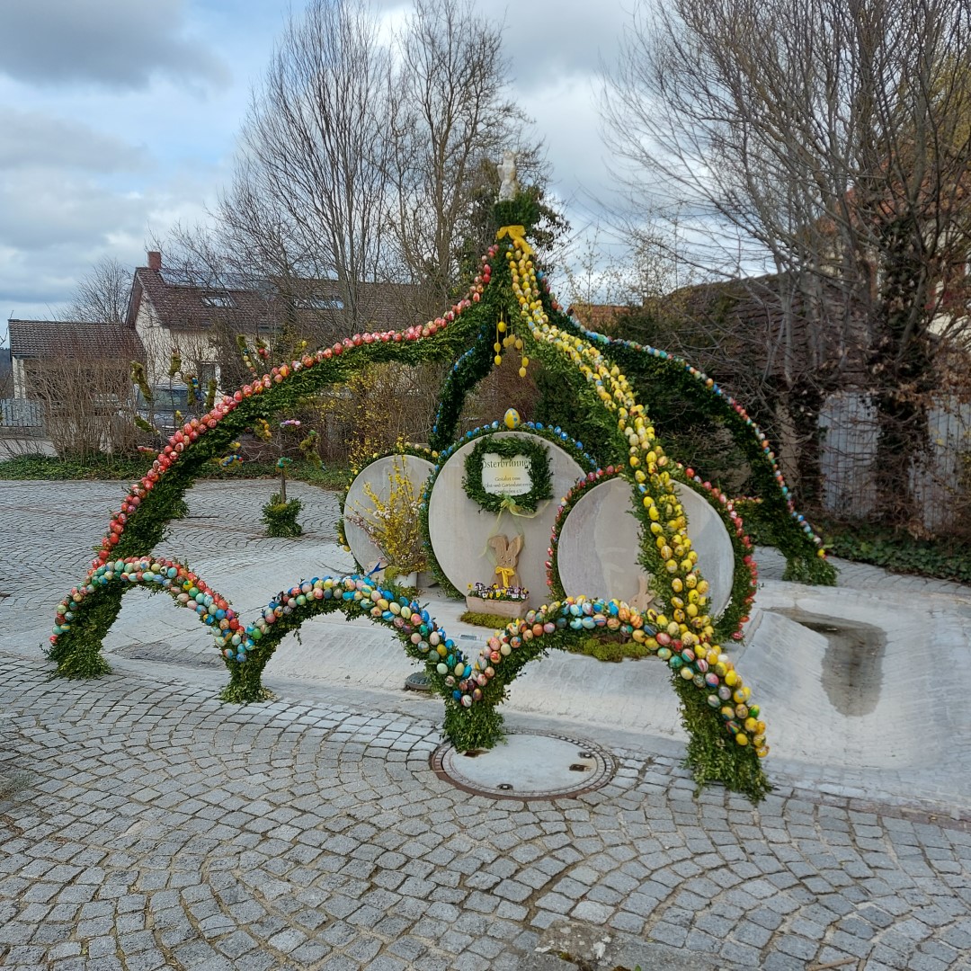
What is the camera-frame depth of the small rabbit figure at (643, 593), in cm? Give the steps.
Edges: (646, 576), (634, 608)
True span across the line of sight ≈ 30.0 cm
Span in the image = √((646 − 634)² + (608 − 576)²) = 34 px
Focal length ≈ 800 px
Depth = focal length × true span / span in the image = 800 × 30.0 / 34 = 705.9 cm
